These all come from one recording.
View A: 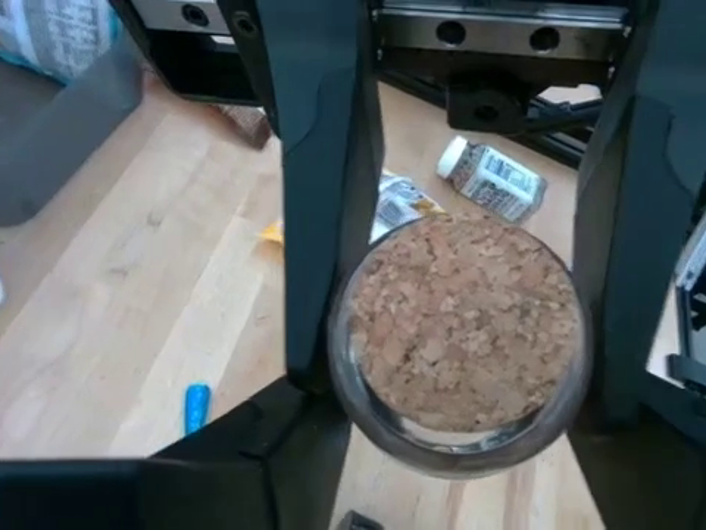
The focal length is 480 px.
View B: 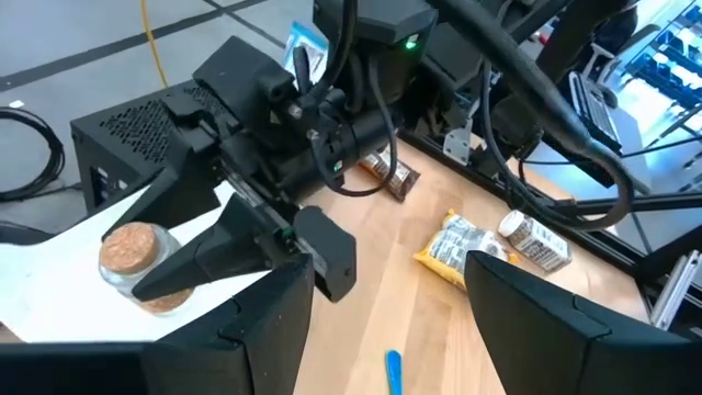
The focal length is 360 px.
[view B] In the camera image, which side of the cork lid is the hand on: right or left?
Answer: Right.
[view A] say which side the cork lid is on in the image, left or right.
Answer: Right.
